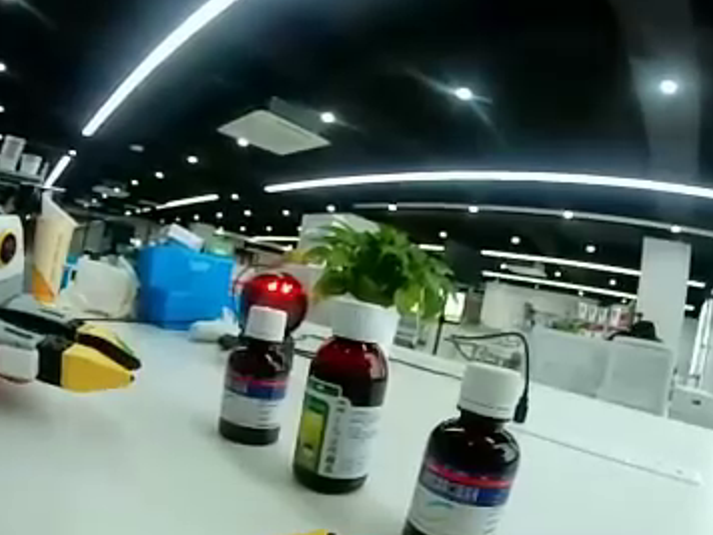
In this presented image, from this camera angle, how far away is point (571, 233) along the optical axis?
5.01 m

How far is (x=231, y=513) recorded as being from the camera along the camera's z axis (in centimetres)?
18.4

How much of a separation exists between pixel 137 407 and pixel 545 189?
485.1cm

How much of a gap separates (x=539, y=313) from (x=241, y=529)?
521.8 centimetres

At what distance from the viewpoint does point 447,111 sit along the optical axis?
3.63 m

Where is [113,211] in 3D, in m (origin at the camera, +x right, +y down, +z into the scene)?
(-3.795, -1.013, 5.849)

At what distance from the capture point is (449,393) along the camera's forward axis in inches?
25.21

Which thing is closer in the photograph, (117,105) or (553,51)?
(553,51)

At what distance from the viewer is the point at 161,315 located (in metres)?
0.73

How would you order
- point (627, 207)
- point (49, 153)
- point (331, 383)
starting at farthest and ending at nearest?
point (49, 153) → point (627, 207) → point (331, 383)

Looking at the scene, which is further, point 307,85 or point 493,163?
point 493,163

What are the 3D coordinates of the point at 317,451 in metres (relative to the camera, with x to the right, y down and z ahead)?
(-0.023, 0.107, 0.230)

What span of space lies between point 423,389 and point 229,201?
17.979ft

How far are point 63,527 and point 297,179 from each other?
551.8 cm

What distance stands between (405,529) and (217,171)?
6101mm

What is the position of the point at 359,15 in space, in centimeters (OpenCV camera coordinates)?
(2.8, -183.7, 266.0)

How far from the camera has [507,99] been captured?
3.19 meters

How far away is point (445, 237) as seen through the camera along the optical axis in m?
5.35

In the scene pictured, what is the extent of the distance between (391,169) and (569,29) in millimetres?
2970

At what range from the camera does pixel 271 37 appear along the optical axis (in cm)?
303.2

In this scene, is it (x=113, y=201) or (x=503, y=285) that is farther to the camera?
(x=113, y=201)

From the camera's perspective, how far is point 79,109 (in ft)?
13.92

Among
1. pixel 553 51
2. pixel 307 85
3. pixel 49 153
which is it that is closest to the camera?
pixel 553 51
